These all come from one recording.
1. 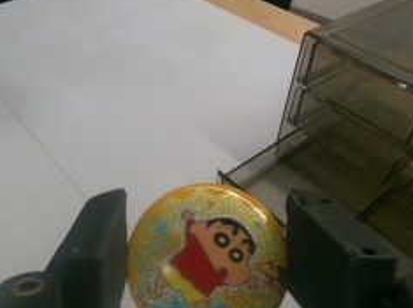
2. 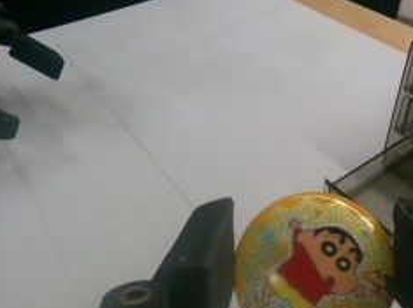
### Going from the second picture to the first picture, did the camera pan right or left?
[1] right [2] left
1

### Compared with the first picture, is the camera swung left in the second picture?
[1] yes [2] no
1

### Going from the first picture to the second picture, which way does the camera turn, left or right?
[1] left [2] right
1

